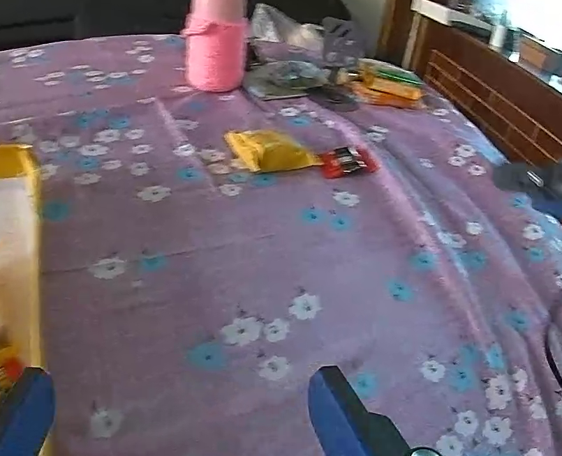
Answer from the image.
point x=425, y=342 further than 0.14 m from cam Yes
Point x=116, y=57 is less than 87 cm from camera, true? Yes
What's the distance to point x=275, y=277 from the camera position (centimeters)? Point x=275, y=277 sits about 31.1 cm away.
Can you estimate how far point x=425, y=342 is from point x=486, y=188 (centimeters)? Looks like 27.6 cm.
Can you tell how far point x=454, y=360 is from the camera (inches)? Maybe 11.2 in.
